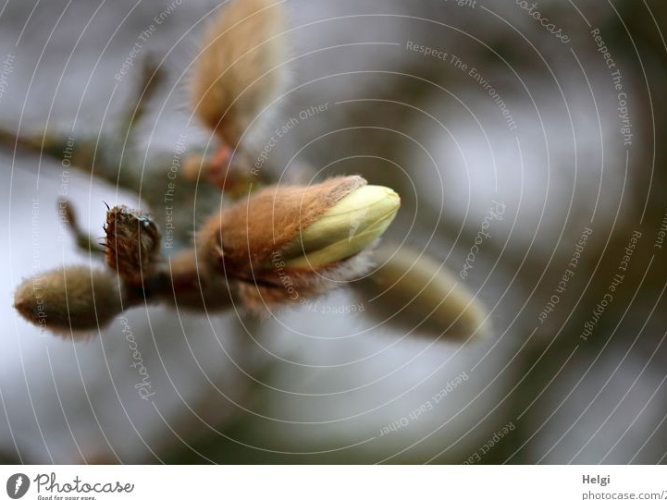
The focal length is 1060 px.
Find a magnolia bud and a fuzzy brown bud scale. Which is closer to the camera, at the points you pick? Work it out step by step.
Magnolia bud: at (297, 237), depth ≈ 14.2 cm
Fuzzy brown bud scale: at (239, 64), depth ≈ 16.6 cm
Depths: 14.2 < 16.6
Closer: magnolia bud
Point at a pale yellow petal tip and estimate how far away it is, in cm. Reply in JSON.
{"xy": [345, 228], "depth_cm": 14.2}
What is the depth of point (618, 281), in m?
0.210
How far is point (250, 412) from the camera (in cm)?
19.9
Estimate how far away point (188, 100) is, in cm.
17.9
